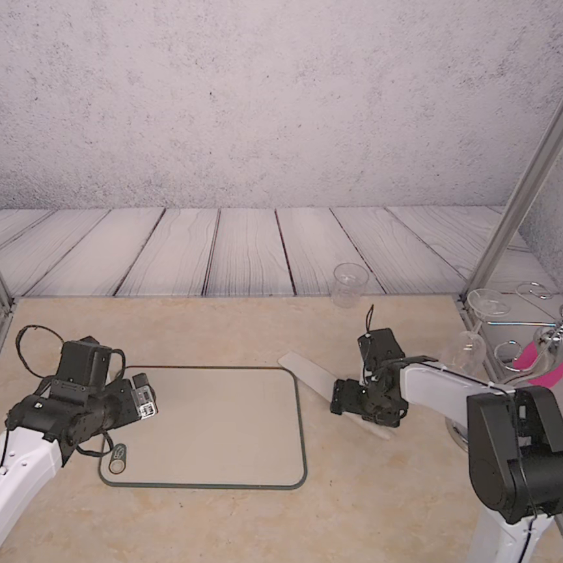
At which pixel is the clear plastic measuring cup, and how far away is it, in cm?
(350, 278), 122.1 cm
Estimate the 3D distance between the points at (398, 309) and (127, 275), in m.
0.679
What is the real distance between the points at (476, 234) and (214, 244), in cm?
60.4
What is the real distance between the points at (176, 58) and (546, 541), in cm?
106.4
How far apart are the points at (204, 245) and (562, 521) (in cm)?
89.5
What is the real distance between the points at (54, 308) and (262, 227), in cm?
55.6
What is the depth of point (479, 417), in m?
0.537
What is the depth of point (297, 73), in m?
0.874
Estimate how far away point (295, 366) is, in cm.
109.9
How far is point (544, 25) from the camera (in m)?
0.816
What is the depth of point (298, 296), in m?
1.267
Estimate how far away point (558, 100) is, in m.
0.904
